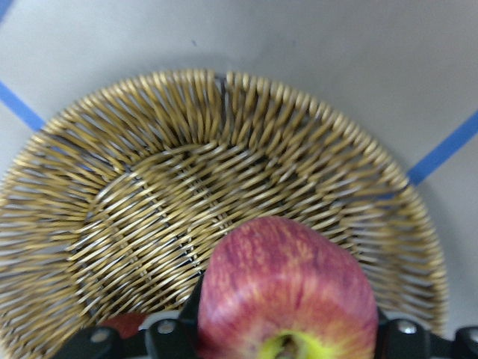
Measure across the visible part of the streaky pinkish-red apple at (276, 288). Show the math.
Real span ≈ 5.6 cm
Endpoints: (202, 288), (371, 288)
Span in the image = 371 − 202 = 169 px
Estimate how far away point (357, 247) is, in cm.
19.6
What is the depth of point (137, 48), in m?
0.191
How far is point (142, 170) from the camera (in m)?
0.199
